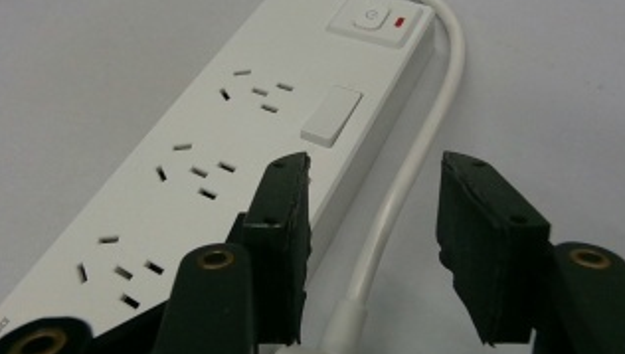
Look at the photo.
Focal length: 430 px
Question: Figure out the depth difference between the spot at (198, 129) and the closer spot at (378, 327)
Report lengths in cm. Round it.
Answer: 3 cm.

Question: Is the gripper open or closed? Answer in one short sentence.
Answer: The gripper is open.

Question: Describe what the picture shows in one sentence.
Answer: Two dark gripper fingers reach in over a white power strip with several sockets and a white cable, resting on a plain light surface.

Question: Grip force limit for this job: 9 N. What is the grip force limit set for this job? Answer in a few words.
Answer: 9 N

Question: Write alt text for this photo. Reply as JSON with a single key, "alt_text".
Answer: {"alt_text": "A white power strip and its cable on a pale surface, with dark gripper jaws in the foreground."}

